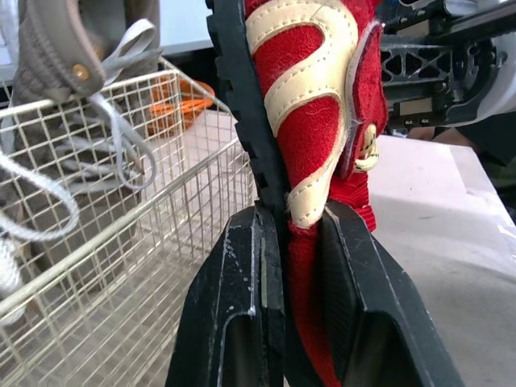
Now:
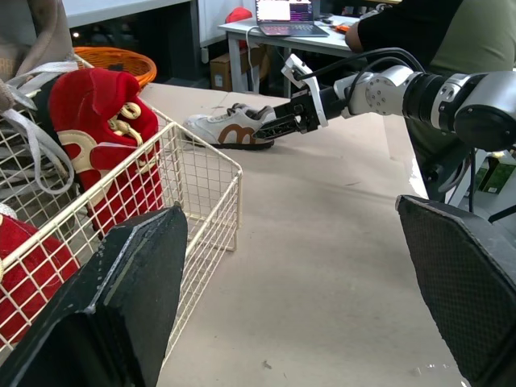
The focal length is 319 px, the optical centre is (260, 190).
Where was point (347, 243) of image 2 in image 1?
[432, 283]
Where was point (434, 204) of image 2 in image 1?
on the gripper
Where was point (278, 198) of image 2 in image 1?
hidden
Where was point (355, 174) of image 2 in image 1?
[429, 207]
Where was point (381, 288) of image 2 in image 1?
[486, 342]
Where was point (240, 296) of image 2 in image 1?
hidden
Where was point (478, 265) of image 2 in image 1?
on the gripper
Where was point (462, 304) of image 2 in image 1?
on the gripper
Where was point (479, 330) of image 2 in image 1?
on the gripper
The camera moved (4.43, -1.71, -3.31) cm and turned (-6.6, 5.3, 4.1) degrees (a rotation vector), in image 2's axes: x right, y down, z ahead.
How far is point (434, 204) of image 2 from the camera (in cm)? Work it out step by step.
In image 1: it moves with the camera, so can't triangulate
Estimated depth ≈ 8.5 cm
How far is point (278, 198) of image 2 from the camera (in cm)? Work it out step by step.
In image 1: hidden, so can't triangulate
Estimated depth ≈ 42.3 cm
